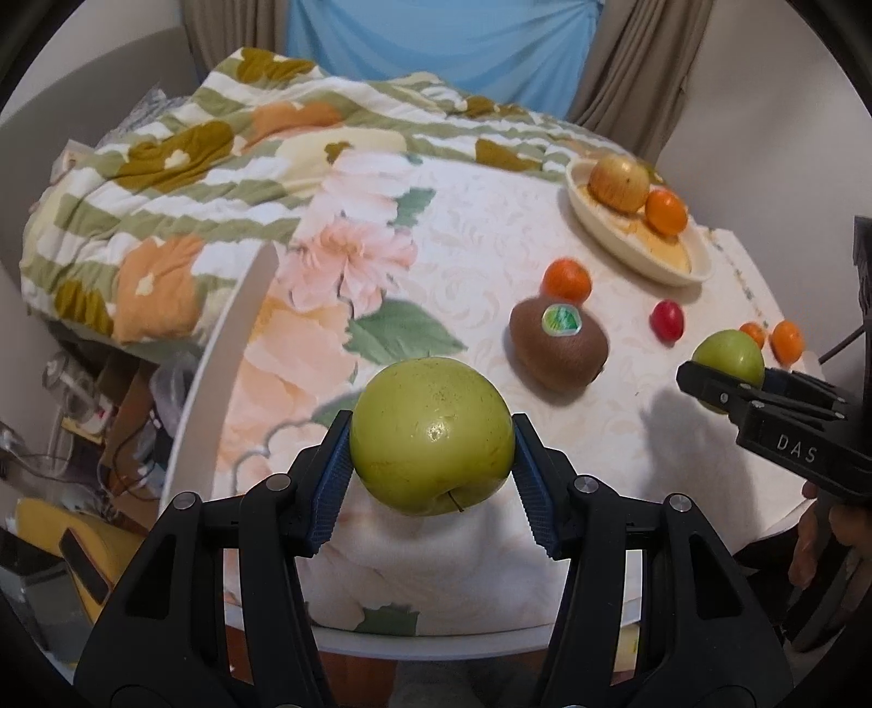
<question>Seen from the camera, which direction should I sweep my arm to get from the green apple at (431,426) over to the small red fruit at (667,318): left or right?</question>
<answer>right</answer>
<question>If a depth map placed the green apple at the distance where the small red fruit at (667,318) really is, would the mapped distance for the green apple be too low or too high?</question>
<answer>too high</answer>
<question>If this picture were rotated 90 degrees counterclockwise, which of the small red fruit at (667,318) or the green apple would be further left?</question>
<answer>the small red fruit</answer>
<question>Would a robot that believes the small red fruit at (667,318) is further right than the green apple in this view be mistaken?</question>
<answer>no</answer>
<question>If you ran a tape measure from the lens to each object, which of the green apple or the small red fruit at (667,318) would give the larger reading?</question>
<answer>the small red fruit</answer>
